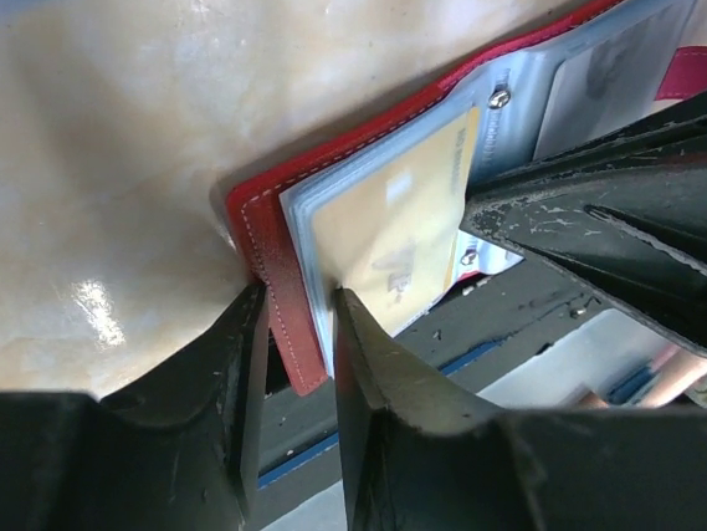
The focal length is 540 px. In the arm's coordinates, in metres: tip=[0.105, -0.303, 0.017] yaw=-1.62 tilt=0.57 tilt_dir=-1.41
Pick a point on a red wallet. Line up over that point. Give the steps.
Red wallet: pixel (703, 65)
Going straight down, the gripper lands at: (296, 301)
Error right in the image ≈ 0.153 m
Error up in the image ≈ 0.036 m
Image right, in the arm's axes = (cos(yaw), sin(yaw)) = (cos(-1.62), sin(-1.62)) = (-0.049, -0.999)
Image up, in the arm's axes = (-sin(yaw), cos(yaw)) = (0.999, -0.049)
Move = error right × image right + error up × image up = 0.153 × (-0.049, -0.999) + 0.036 × (0.999, -0.049) = (0.028, -0.155) m
New position = tip + move = (0.105, -0.303) + (0.028, -0.155) = (0.133, -0.458) m
Length of the move = √(0.028² + (-0.155)²) = 0.158 m
Already lined up (within 0.02 m)? 0.158 ≥ 0.02, so no
